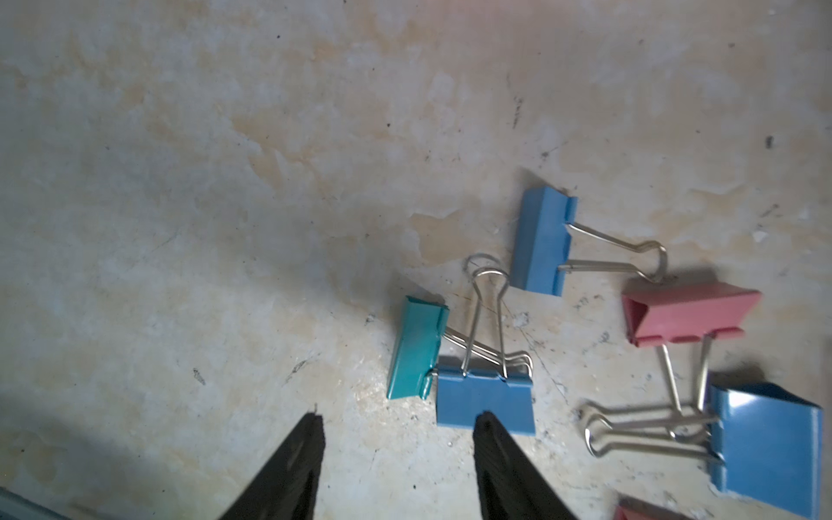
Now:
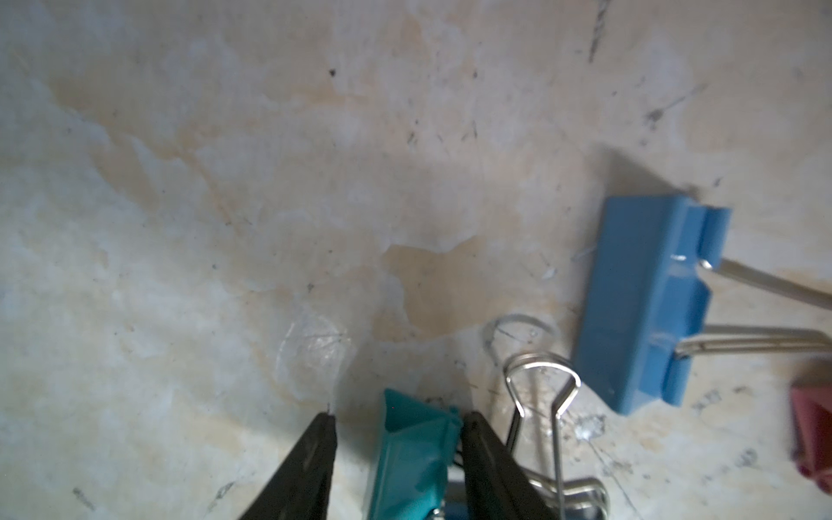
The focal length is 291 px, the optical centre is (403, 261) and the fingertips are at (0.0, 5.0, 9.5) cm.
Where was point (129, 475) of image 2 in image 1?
[234, 357]
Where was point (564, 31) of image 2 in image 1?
[501, 114]
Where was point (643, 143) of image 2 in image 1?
[540, 167]
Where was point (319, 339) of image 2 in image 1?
[369, 266]
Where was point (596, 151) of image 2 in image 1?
[518, 170]
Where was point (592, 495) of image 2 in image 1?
[522, 359]
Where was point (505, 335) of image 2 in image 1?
[473, 264]
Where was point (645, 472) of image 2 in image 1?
[551, 347]
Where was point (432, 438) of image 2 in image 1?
[431, 321]
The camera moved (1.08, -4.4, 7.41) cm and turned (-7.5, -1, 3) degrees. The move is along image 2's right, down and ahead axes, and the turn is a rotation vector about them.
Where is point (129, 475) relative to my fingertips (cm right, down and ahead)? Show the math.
Same point in image 1: (234, 357)
Lens distortion: small
With the camera's turn undone = (234, 357) rotated by (7.5, 1, -3) degrees = (250, 324)
Parallax in y = 324 − 475 = -151 px
Pixels from centre = 324 − 261 = 63 px
Depth = (focal length × move down − pixels from centre × move ahead) / parallax = (291 × (-4.4) − 63 × 7.41) / (-151) = (-1280.4 − 466.83) / (-151) = -1747.23 / (-151) = 11.6 cm
Right of the camera ≈ -11.0 cm
Down from the camera ≈ 8.0 cm
From the fingertips = (right, down, depth) − fingertips = (-11.0, 8.0, 11.6) − (0.0, 5.0, 9.5) = (-11.0, 3.0, 2.1) cm
Would closing now pinch that exact spot? no
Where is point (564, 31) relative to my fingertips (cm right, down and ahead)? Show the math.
Same point in image 1: (501, 114)
Lens distortion: small
With the camera's turn undone = (501, 114) rotated by (7.5, 1, -3) degrees = (505, 56)
Parallax in x = 505 − 564 = -59 px
Pixels from centre = 505 − 403 = 102 px
Depth = (focal length × move right − pixels from centre × move ahead) / parallax = (291 × 1.08 − 102 × 7.41) / (-59) = (314.28 − 755.82) / (-59) = -441.54 / (-59) = 7.5 cm
Right of the camera ≈ 4.2 cm
Down from the camera ≈ -5.6 cm
From the fingertips = (right, down, depth) − fingertips = (4.2, -5.6, 7.5) − (0.0, 5.0, 9.5) = (4.2, -10.6, -2.0) cm
Would closing now pinch that exact spot? no
